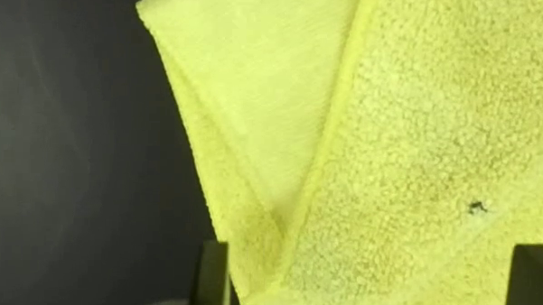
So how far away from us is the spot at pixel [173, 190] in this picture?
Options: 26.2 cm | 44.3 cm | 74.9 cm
26.2 cm
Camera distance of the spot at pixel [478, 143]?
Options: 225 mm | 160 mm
225 mm
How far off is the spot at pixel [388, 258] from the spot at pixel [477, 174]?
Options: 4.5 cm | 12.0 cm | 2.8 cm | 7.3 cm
4.5 cm
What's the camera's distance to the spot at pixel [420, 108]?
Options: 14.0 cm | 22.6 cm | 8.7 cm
22.6 cm
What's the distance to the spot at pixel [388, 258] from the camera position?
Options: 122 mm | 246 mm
246 mm
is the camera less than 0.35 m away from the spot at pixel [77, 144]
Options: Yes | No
Yes
